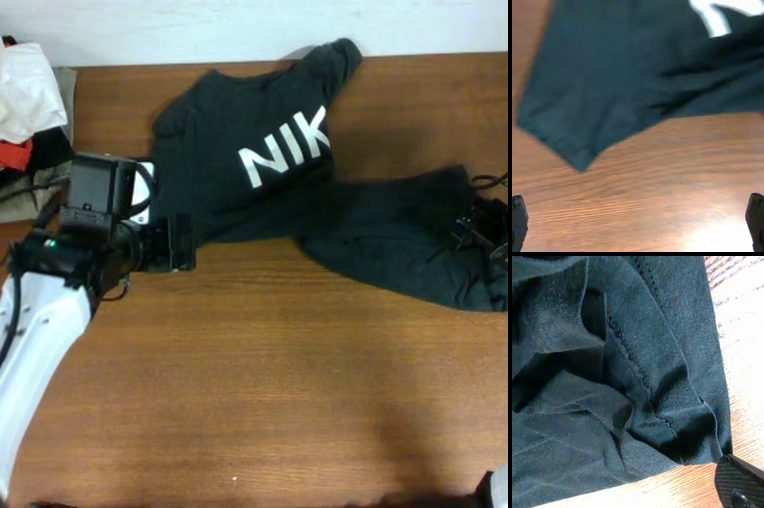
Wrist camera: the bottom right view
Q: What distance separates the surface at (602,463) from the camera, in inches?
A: 5.6 in.
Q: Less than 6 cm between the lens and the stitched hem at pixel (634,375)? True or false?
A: False.
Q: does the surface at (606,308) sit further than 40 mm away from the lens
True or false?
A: True.
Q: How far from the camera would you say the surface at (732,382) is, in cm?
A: 12.8 cm.
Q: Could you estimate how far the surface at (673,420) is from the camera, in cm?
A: 12.6 cm.
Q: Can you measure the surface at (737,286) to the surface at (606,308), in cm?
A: 5.8 cm.
